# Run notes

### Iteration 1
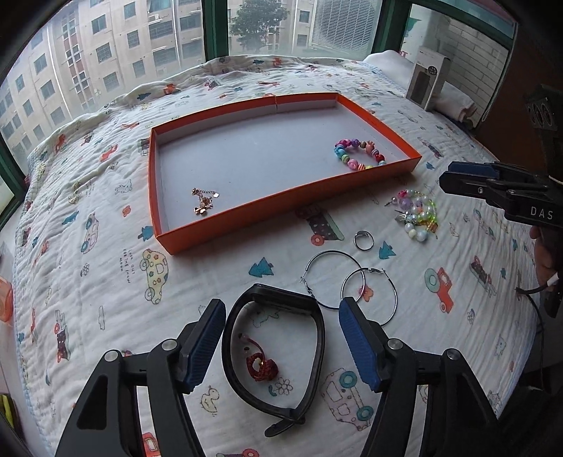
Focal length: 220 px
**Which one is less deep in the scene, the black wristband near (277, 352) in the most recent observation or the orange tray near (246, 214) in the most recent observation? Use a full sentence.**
Weighing the black wristband near (277, 352) in the most recent observation against the orange tray near (246, 214) in the most recent observation for camera distance, the nearer is the black wristband.


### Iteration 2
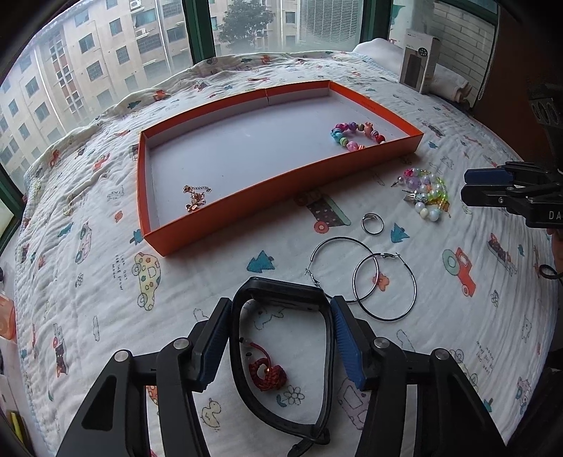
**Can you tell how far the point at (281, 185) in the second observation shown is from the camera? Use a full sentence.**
In camera coordinates, the point at (281, 185) in the second observation shown has a depth of 15.7 centimetres.

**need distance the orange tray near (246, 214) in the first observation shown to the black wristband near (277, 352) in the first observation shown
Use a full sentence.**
Taking depth into account, the orange tray near (246, 214) in the first observation shown and the black wristband near (277, 352) in the first observation shown are 10.5 centimetres apart.

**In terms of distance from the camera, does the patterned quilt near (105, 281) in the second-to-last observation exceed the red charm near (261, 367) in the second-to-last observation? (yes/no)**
Yes.

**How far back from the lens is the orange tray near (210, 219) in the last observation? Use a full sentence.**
In camera coordinates, the orange tray near (210, 219) in the last observation has a depth of 14.7 centimetres.

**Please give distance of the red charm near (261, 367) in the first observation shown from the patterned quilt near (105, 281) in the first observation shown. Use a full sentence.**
The red charm near (261, 367) in the first observation shown and the patterned quilt near (105, 281) in the first observation shown are 15.9 centimetres apart.

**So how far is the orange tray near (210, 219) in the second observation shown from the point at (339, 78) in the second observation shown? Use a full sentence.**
Measured point to point, the orange tray near (210, 219) in the second observation shown and the point at (339, 78) in the second observation shown are 43.9 centimetres apart.

